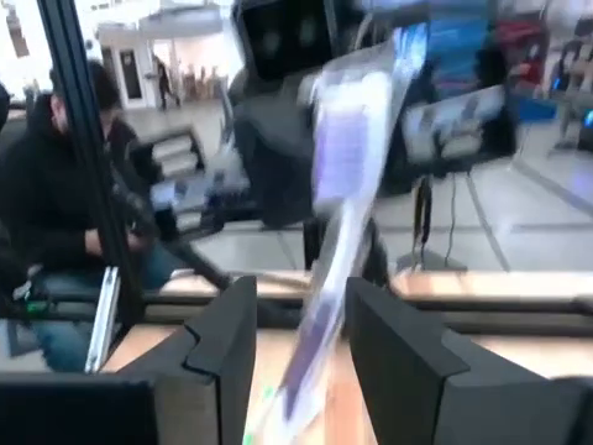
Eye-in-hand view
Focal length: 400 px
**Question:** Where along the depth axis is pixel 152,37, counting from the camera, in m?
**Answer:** roughly 4.480 metres

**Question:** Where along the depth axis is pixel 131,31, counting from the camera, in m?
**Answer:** roughly 4.375 metres

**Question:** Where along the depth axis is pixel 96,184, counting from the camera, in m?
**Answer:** roughly 0.552 metres

